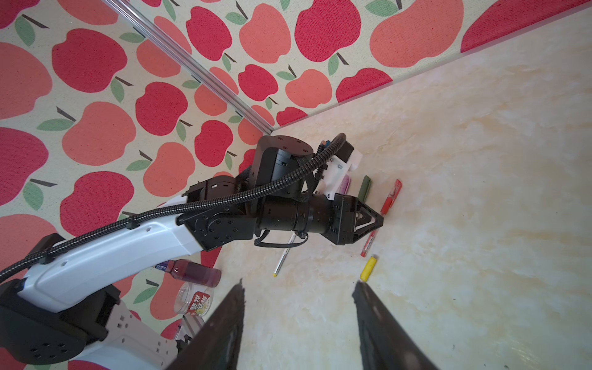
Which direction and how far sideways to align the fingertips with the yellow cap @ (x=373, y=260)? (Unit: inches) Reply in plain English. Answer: The side-to-side move that centers the gripper on the yellow cap @ (x=373, y=260) is 5.1 inches right.
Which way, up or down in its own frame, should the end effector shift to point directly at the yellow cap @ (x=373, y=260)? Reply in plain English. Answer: For pointing at the yellow cap @ (x=373, y=260), the required vertical shift in the tool frame is down.
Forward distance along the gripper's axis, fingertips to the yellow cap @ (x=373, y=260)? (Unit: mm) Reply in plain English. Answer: Measured along the approach axis, the fingertips are short of the yellow cap @ (x=373, y=260) by 194 millimeters.
